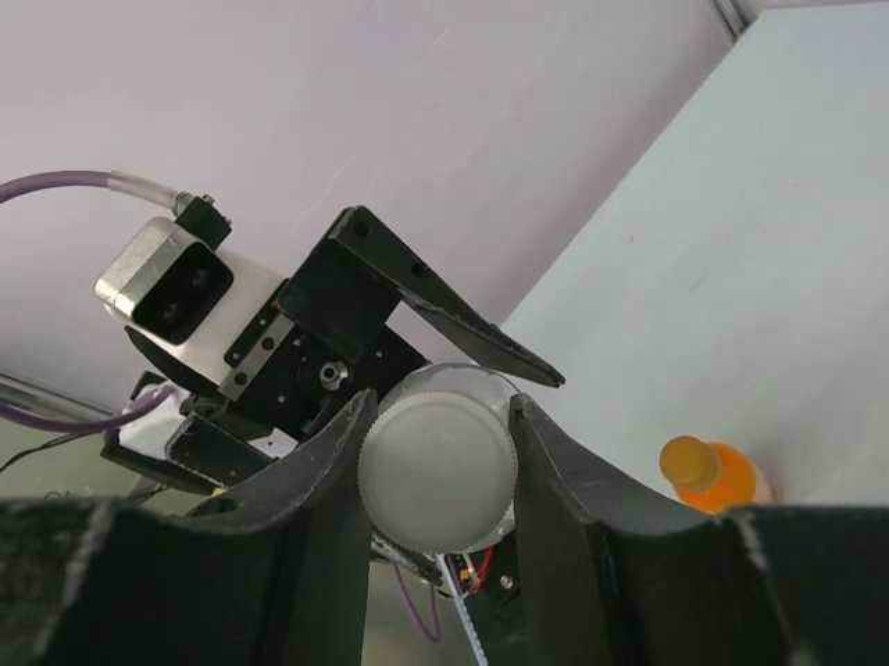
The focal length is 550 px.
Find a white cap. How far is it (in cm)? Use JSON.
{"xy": [436, 465], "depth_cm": 10.2}
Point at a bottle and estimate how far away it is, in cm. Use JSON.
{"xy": [711, 475], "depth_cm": 41.0}
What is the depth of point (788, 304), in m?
0.54
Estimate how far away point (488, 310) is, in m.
0.93
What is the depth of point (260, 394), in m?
0.26
